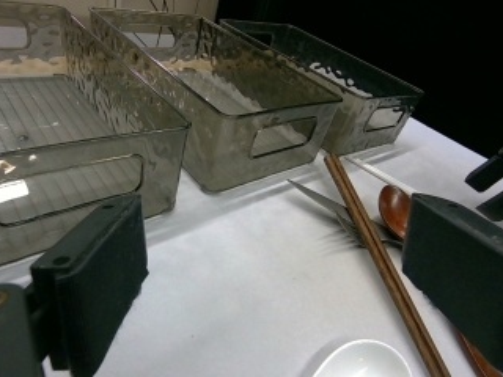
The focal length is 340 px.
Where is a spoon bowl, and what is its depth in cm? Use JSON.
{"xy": [363, 358], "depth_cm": 19.3}
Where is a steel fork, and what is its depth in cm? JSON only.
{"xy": [348, 226], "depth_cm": 29.3}
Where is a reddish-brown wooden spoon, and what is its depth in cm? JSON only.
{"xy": [395, 208], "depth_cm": 30.0}
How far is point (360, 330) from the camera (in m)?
0.222
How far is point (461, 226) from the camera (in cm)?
7.6
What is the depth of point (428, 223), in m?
0.084
